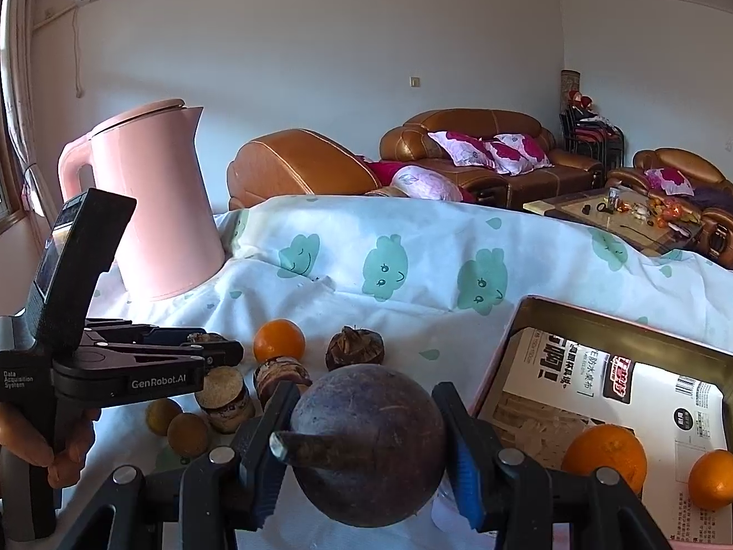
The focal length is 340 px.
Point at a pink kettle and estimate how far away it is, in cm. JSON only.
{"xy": [139, 154], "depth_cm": 26.7}
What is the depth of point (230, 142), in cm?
197.4
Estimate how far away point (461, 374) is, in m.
0.215
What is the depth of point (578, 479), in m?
0.065
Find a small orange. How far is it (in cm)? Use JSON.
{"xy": [277, 336], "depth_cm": 22.5}
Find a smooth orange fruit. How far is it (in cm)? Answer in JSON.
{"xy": [607, 444], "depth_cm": 11.8}
